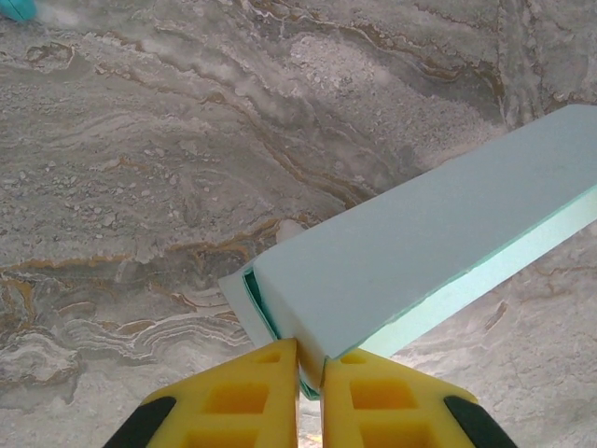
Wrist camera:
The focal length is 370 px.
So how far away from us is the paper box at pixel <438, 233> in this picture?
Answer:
approximately 10.2cm
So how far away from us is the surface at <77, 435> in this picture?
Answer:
approximately 16.8cm
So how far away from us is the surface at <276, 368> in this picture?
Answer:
approximately 7.4cm
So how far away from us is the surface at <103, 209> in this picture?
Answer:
approximately 18.7cm
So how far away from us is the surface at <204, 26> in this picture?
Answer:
approximately 21.9cm
